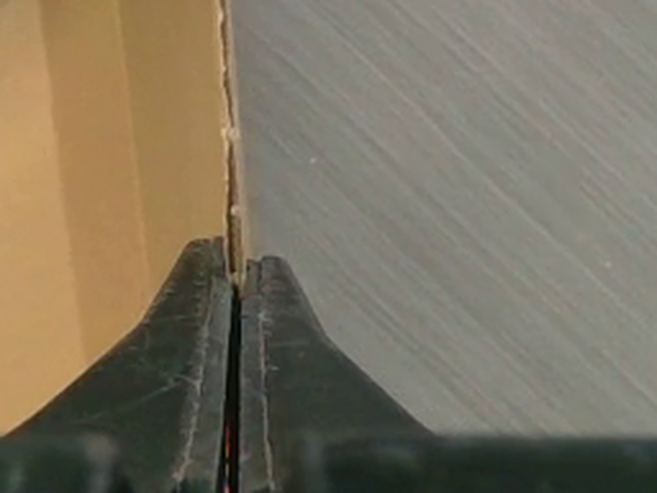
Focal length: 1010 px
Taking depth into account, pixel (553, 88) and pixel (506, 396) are 18.1cm apart.
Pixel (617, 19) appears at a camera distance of 61.6cm.
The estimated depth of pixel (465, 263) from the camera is 56.2cm.
